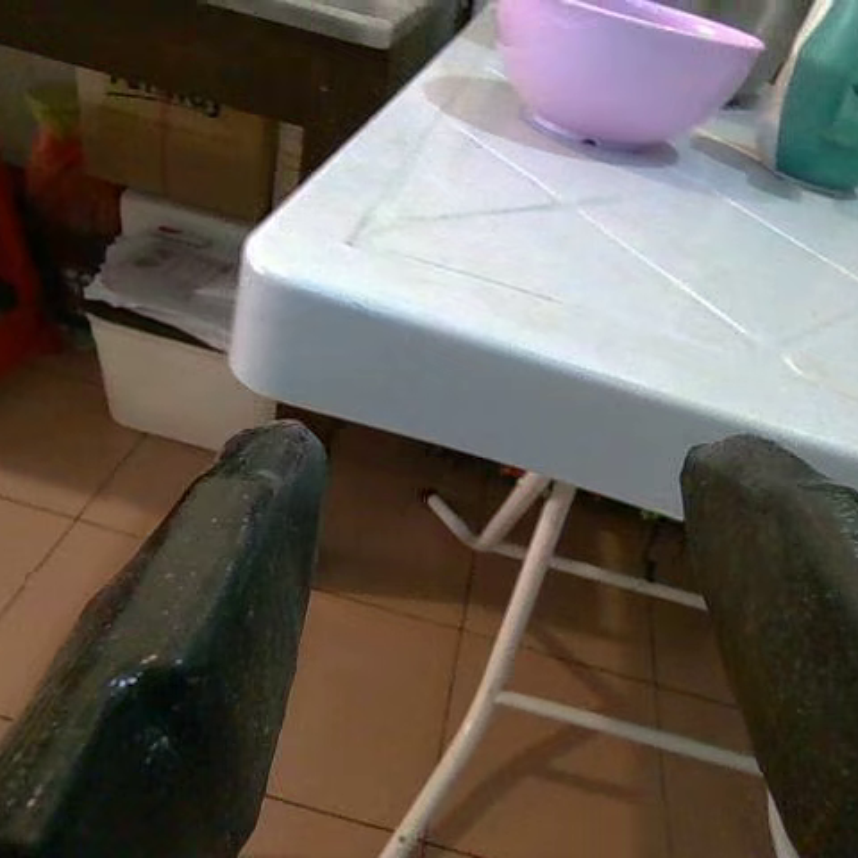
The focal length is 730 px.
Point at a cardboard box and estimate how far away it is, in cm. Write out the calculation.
Position in the image: (129, 126)
Edges: (80, 120), (274, 172)
Span in the image = sqrt((274 - 80)^2 + (172 - 120)^2) = 201 px
True span: about 30.5 cm
Depth = focal length * true span / span in the image = 730 * 30.5 / 201 = 110.8 cm
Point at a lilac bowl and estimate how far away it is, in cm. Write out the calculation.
Position in the image: (610, 72)
Edges: (508, 74), (746, 74)
Span in the image = 746 - 508 = 238 px
True span: about 12.0 cm
Depth = focal length * true span / span in the image = 730 * 12.0 / 238 = 36.8 cm
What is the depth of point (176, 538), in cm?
6.8
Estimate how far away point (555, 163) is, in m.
0.339
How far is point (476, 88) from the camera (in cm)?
42.0
